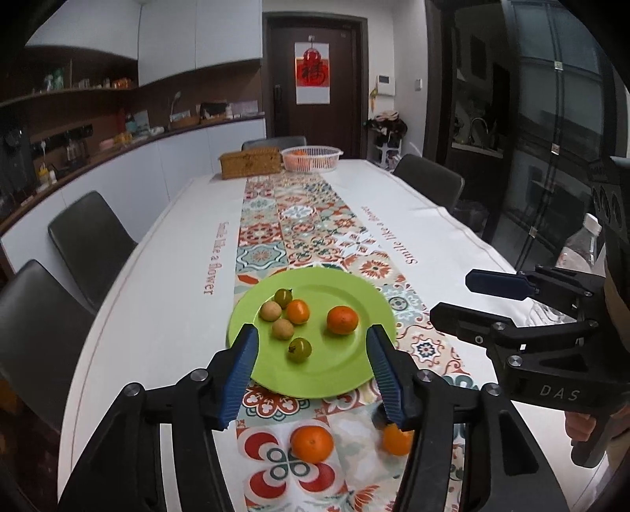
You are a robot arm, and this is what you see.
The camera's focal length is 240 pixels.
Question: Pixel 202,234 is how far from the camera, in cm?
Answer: It's roughly 54.0 centimetres from the lens.

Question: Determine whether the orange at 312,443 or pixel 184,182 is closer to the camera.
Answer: The orange at 312,443, it seems.

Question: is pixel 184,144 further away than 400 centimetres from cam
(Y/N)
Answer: N

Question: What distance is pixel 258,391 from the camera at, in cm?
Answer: The camera is 24.4 centimetres from pixel 258,391.

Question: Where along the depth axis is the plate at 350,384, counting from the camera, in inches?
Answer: 9.1 inches, roughly.

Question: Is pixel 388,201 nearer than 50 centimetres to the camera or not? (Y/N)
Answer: N

